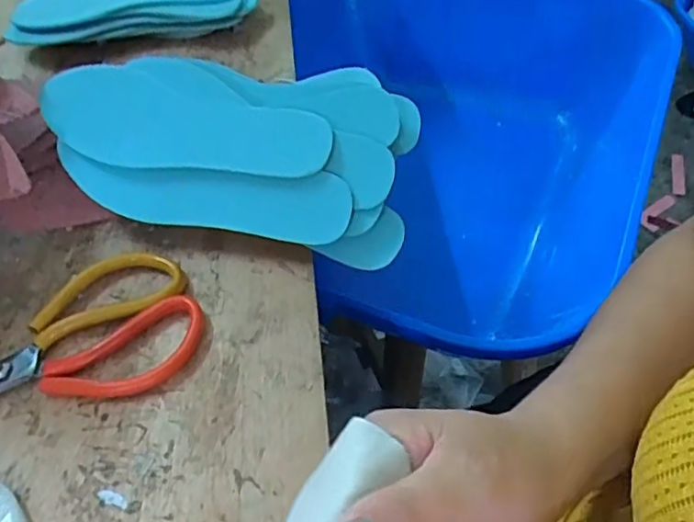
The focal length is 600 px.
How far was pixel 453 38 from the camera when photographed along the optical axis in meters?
0.92

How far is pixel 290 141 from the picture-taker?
0.42m

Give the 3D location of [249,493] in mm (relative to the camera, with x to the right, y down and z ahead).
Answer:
(-54, 127, 328)

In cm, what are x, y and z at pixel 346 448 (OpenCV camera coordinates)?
(0.0, 6.8, 21.7)

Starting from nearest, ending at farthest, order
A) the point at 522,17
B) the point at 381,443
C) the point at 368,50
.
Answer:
the point at 381,443, the point at 522,17, the point at 368,50

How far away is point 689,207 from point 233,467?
1.37 meters

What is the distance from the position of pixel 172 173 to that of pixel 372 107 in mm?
150

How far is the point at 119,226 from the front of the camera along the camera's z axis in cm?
45.3

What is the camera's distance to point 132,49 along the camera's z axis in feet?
1.95

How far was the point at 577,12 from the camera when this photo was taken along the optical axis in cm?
82.7

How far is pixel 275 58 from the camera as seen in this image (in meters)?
0.58

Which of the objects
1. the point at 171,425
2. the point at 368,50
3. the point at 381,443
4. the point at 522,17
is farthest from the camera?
the point at 368,50

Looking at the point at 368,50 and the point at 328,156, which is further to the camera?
the point at 368,50

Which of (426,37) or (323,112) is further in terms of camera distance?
(426,37)

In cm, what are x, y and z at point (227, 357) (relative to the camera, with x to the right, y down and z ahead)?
(-7.6, 6.1, 38.1)

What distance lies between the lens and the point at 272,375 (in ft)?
1.22

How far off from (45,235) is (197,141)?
0.460 ft

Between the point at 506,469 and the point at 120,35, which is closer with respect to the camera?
the point at 506,469

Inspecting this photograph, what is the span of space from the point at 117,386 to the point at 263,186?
16.0cm

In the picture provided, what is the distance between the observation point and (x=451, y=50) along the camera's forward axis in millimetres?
941

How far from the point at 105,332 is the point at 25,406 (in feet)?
0.21

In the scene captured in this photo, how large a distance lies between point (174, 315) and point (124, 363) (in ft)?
0.14

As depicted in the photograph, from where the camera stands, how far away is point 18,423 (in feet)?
1.18
